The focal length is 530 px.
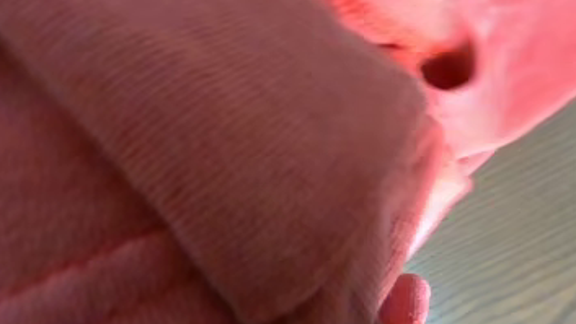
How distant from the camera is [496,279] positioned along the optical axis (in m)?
0.302

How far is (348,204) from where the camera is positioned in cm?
9.4

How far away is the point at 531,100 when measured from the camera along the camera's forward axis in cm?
27.5

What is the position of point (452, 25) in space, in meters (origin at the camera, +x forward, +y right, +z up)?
(0.248, 0.079, 0.066)

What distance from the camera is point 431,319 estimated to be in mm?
294

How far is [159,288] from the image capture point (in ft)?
0.302

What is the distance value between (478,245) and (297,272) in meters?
0.232

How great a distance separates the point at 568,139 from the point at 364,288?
25.3 cm

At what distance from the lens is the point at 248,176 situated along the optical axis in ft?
0.298

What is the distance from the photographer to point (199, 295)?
90 millimetres

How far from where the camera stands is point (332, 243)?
0.091m

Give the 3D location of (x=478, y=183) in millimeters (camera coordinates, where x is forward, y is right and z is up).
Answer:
(283, 104, -11)

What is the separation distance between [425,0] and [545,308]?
0.206 m

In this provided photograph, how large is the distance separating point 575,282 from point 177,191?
1.024ft

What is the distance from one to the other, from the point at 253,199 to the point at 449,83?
192 millimetres

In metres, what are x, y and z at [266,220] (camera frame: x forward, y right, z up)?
(0.089, -0.003, -0.010)

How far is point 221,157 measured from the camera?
91mm

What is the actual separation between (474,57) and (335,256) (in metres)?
0.199
